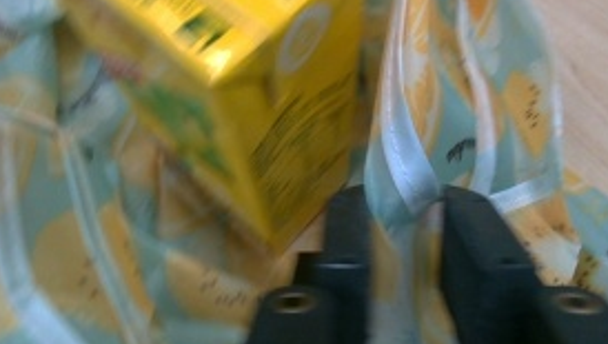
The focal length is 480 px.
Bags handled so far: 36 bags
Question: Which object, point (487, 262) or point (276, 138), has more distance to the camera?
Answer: Point (276, 138).

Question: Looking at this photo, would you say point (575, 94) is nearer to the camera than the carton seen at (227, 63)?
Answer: No.

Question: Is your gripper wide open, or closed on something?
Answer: My gripper is closed on part of the patterned bag.

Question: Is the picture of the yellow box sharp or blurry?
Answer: Blurry

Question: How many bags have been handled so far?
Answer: 36 bags

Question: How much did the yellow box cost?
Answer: I can't tell from the photo what the yellow box cost.

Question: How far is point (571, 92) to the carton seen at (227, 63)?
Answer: 17.8 cm.

